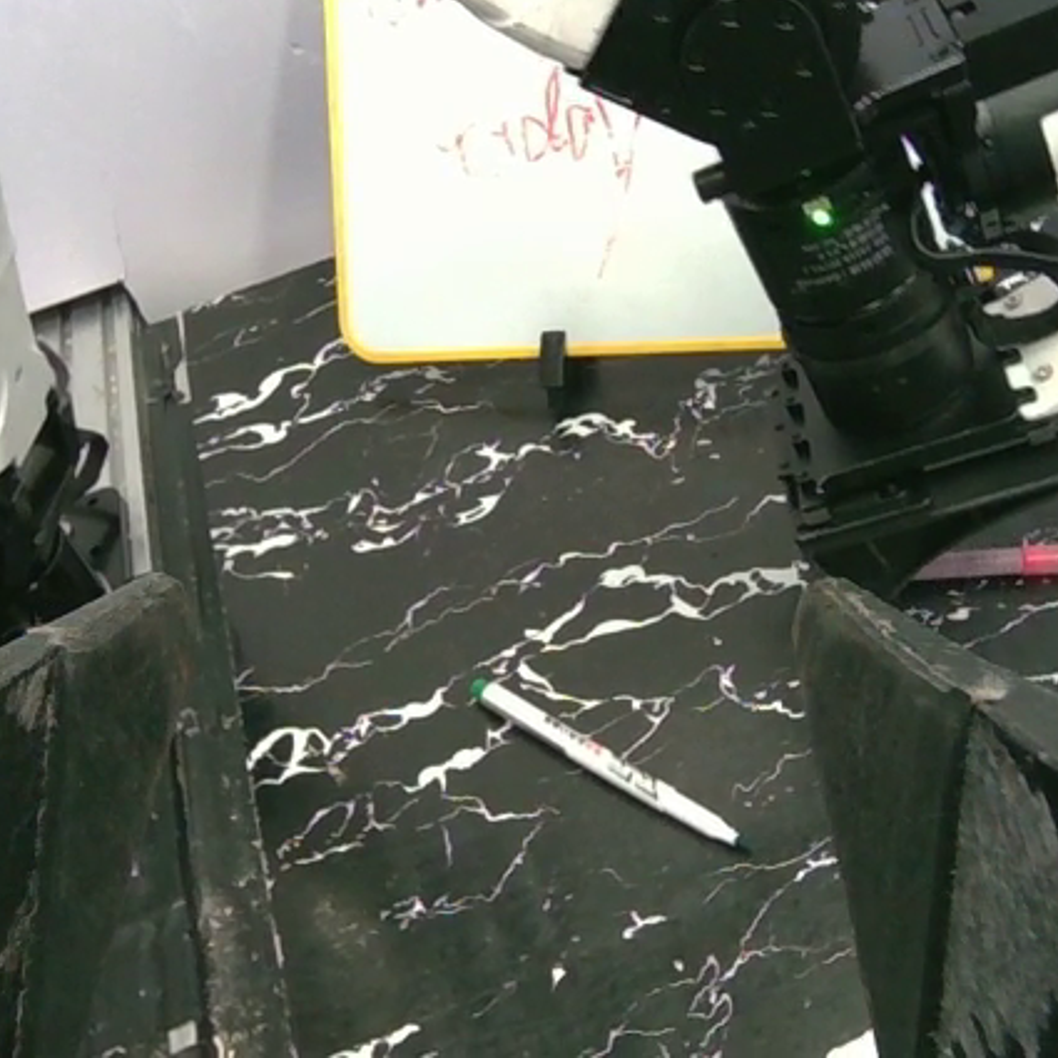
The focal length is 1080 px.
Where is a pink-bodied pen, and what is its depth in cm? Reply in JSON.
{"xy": [1029, 561], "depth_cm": 45.4}
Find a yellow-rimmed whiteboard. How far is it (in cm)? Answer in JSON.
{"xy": [524, 222], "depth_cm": 57.8}
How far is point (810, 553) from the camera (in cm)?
39.3
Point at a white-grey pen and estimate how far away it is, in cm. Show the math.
Location: (648, 790)
Opposite edges: (472, 684), (745, 848)
Size in the image = √((745 − 472)² + (848 − 684)²) = 318 px
Actual size ≈ 13.0 cm
Distance = focal length × actual size / size in the image = 1080 × 13.0 / 318 = 44.2 cm
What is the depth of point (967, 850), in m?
0.092
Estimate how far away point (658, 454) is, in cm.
55.0
